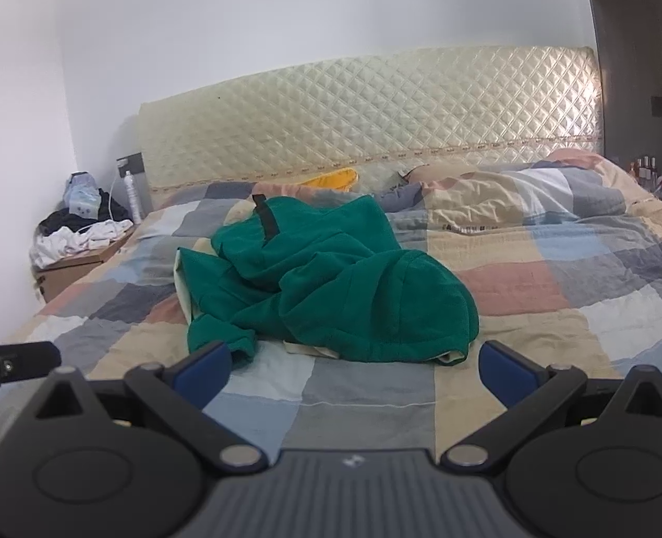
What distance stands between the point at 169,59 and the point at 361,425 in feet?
5.018

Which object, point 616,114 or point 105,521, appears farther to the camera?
point 616,114

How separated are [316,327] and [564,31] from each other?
1.497 meters

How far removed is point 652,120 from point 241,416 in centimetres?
182.6

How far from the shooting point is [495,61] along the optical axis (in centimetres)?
111.3

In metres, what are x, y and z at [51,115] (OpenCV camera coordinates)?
(-1.279, -0.669, 1.300)

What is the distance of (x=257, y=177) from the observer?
1.335 meters

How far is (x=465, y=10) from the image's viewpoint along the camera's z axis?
1.142 metres

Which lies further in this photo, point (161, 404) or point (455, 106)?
point (455, 106)

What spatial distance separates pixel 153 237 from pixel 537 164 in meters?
1.151

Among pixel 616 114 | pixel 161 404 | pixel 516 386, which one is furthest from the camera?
pixel 616 114

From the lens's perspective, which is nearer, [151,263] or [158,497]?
[158,497]

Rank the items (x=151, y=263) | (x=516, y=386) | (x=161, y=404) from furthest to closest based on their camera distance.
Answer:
1. (x=151, y=263)
2. (x=516, y=386)
3. (x=161, y=404)

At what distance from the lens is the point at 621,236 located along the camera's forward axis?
0.705m

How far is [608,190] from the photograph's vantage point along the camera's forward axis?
0.788 meters

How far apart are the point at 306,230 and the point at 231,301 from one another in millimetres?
194

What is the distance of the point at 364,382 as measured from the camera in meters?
0.469

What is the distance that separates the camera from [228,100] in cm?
126.0

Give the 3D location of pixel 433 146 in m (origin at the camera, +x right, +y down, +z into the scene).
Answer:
(0.347, -0.418, 1.238)

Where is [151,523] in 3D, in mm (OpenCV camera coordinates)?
(-25, 35, 40)

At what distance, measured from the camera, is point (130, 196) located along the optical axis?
145.4 centimetres

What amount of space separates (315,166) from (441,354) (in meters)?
0.975

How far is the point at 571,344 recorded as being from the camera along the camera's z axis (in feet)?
1.454
